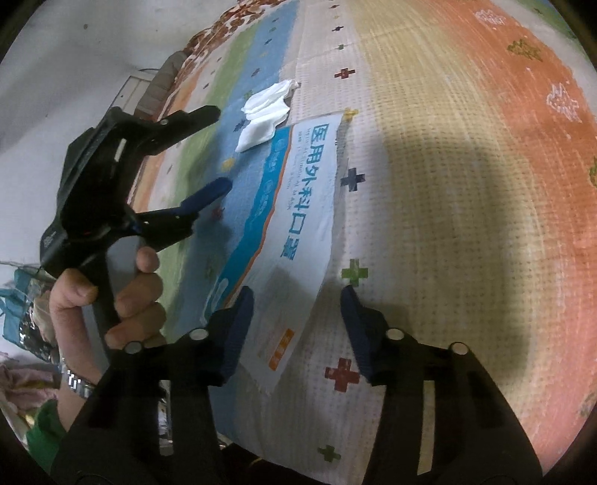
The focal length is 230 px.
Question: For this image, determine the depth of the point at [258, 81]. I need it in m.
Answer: 0.260

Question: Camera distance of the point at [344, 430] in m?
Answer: 0.092

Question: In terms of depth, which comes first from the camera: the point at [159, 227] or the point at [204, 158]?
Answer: point at [159, 227]

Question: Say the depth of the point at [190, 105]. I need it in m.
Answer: 0.428

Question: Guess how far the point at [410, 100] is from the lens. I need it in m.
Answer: 0.125

